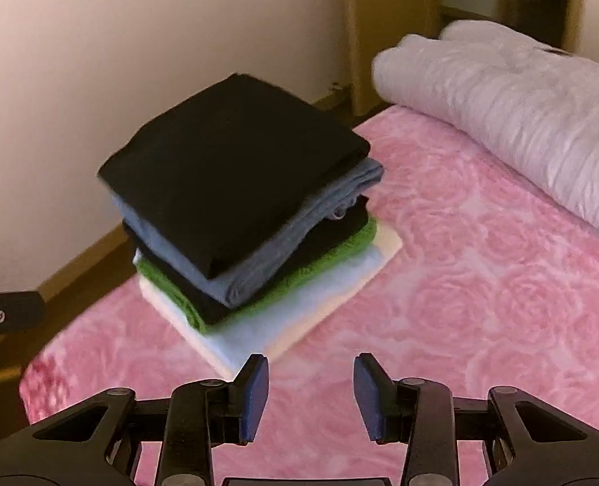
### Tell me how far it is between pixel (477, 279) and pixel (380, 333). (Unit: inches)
7.0

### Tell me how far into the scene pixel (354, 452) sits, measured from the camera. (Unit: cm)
44.1

